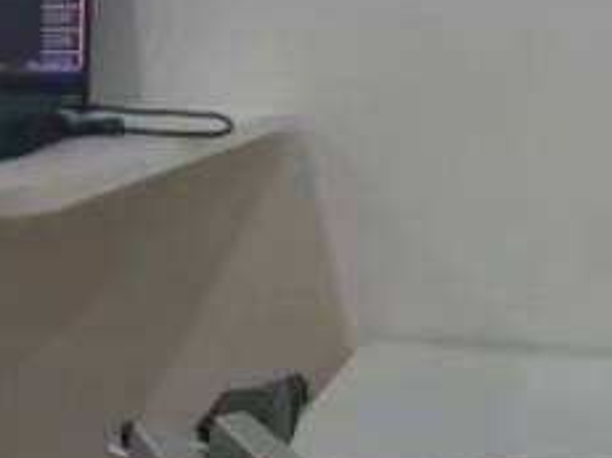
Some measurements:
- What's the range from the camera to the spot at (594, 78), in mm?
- ~665 mm.
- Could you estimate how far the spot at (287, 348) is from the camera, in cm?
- ~83.3 cm.
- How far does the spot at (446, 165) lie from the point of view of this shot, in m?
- ~0.730 m.
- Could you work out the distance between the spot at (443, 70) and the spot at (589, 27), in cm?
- ~12.4 cm.
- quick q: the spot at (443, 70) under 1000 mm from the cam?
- Yep.
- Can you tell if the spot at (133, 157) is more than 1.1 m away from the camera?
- Nope.
